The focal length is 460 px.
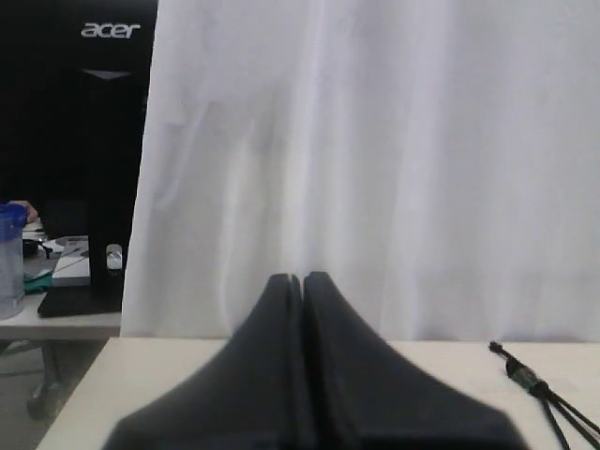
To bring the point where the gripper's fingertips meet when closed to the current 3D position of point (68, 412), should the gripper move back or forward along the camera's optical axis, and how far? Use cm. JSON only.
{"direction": "forward", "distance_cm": 40.8}

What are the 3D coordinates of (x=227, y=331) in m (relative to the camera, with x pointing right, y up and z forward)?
(-0.107, -0.193, 0.701)

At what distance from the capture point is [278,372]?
7.1 cm

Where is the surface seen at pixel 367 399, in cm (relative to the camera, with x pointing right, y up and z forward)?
(0.9, -2.6, 6.1)

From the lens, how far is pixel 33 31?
69.1cm

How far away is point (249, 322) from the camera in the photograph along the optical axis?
90 mm

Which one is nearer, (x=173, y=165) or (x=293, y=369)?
(x=293, y=369)

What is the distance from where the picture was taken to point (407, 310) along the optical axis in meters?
0.71

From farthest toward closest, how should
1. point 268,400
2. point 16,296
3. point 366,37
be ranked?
point 16,296
point 366,37
point 268,400

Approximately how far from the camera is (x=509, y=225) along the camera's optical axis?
0.69m

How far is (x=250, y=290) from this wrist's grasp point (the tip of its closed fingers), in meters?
0.58

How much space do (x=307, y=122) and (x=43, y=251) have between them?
0.74 meters

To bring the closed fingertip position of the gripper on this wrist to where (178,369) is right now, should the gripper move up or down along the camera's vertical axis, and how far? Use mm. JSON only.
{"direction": "down", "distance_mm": 190}

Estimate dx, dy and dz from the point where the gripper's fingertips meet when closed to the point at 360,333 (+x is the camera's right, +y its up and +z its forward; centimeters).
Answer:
(1.0, 0.8, -3.5)

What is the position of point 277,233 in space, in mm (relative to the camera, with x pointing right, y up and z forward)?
(-31, -43, 664)

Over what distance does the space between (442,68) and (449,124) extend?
76 millimetres

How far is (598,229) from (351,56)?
1.474ft

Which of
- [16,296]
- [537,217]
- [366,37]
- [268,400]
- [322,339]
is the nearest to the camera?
[268,400]

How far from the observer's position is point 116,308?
781 millimetres

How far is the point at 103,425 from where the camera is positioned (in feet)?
1.68

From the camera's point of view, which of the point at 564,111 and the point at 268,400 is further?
the point at 564,111

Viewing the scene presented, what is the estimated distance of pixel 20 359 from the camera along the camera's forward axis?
2.00 meters

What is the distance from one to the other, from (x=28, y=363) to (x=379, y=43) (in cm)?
206.2

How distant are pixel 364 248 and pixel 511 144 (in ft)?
0.83

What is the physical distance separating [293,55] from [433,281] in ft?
1.28

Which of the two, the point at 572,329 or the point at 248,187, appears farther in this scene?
the point at 572,329

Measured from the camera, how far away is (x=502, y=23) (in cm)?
62.2
